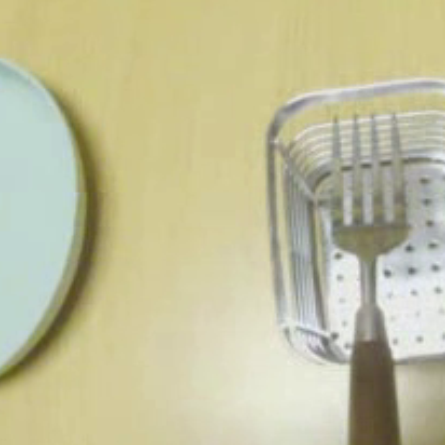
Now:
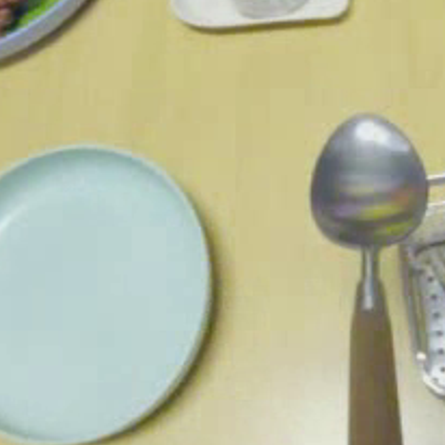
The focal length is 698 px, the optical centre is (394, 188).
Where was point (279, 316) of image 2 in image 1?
[163, 245]
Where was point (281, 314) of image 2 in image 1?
[165, 242]
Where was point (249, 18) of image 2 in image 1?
out of view
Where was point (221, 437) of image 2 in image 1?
[97, 387]
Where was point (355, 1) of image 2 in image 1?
out of view
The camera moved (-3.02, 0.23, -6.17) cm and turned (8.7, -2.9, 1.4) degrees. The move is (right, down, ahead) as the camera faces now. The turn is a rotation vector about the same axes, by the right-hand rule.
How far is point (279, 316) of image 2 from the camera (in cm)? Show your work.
Same point in image 1: (163, 245)
Lens distortion: too large to triangulate
Depth by eye ≈ 38.3 cm
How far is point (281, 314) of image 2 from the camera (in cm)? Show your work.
Same point in image 1: (165, 242)
Lens distortion: too large to triangulate
Depth by eye ≈ 38.3 cm
